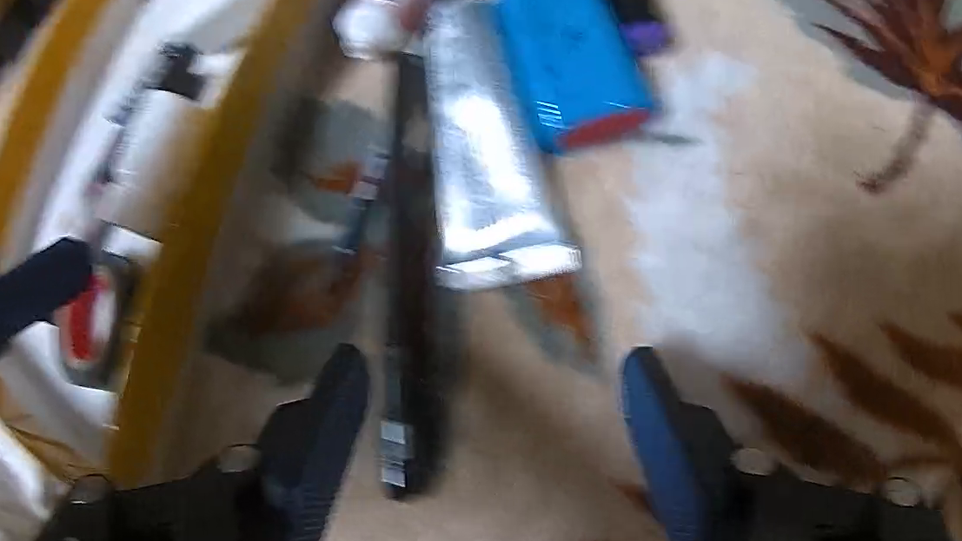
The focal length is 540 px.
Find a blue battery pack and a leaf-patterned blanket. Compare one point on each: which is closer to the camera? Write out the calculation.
Blue battery pack: at (578, 83), depth ≈ 15.1 cm
Leaf-patterned blanket: at (872, 236), depth ≈ 12.2 cm
Depths: 12.2 < 15.1
Closer: leaf-patterned blanket
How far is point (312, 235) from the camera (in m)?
0.18
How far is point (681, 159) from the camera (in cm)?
14.8
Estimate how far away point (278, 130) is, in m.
0.19
